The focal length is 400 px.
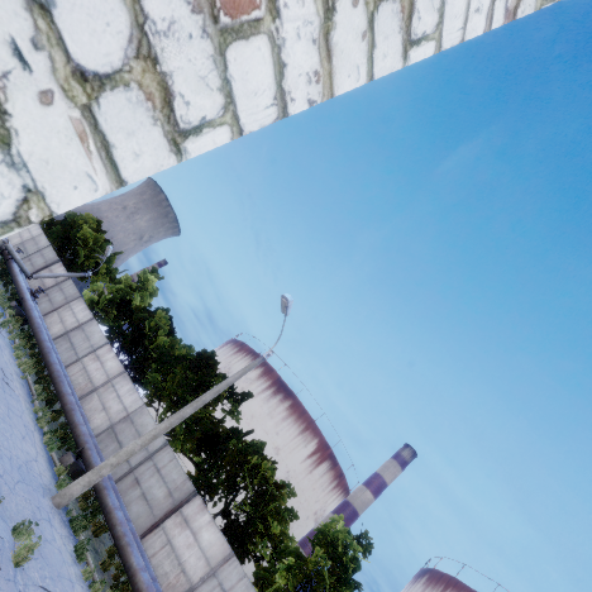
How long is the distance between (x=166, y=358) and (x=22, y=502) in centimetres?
1447

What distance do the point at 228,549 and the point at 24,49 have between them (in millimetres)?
18538

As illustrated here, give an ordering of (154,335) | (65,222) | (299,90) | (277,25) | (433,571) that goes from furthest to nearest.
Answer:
(433,571), (65,222), (154,335), (299,90), (277,25)

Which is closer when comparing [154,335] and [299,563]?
[299,563]

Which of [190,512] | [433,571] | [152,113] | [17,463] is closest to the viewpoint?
[152,113]

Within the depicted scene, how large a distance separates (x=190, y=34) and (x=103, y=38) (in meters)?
0.29

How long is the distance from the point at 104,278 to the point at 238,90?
40753 millimetres

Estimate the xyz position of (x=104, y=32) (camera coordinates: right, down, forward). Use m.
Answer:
(-0.57, -0.79, 1.14)

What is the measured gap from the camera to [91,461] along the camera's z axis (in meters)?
16.0

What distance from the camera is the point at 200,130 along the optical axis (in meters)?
1.49

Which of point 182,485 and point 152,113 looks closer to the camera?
point 152,113

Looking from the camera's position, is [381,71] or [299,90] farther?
[381,71]

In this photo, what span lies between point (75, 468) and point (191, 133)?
18.8 m

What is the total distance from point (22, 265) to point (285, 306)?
73.1 feet

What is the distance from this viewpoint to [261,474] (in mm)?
20556

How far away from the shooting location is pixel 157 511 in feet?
56.8

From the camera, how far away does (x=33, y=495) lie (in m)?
11.9

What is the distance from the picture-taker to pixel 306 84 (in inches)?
66.7

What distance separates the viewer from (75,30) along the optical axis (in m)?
1.10

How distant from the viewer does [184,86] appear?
54.0 inches

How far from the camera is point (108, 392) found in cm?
2203

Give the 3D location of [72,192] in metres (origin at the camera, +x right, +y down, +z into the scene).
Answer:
(-0.75, -0.35, 1.31)

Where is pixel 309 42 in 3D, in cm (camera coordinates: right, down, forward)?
(5, -103, 160)
